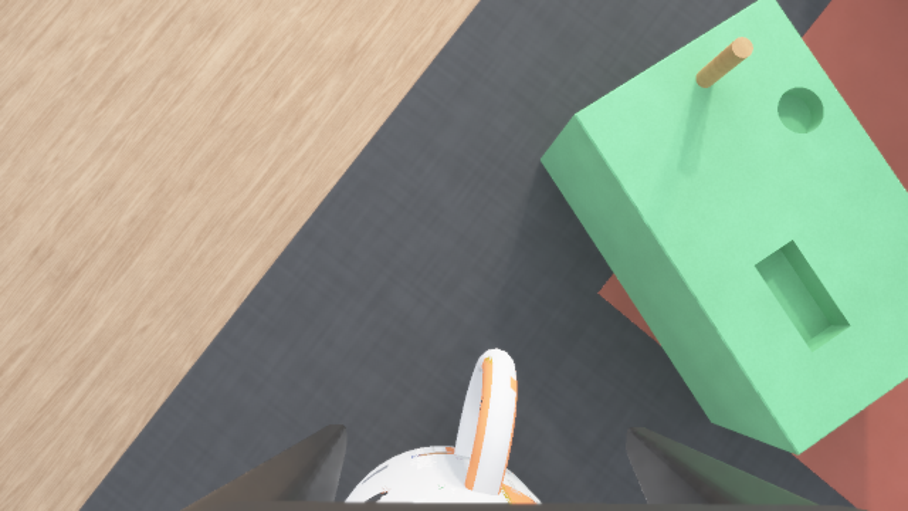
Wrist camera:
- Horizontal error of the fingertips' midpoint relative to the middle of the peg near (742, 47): 13 centimeters
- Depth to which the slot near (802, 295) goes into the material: 1 centimeter
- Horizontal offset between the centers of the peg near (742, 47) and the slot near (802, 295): 7 centimeters
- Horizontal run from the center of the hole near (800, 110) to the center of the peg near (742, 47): 3 centimeters
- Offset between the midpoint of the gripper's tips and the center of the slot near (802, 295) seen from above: 11 centimeters
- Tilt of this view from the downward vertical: 6 deg
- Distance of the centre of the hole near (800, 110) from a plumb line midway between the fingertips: 14 centimeters
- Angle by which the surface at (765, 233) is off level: 0 deg
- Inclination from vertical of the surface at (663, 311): 0 deg
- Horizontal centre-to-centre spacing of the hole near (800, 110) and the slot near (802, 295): 6 centimeters
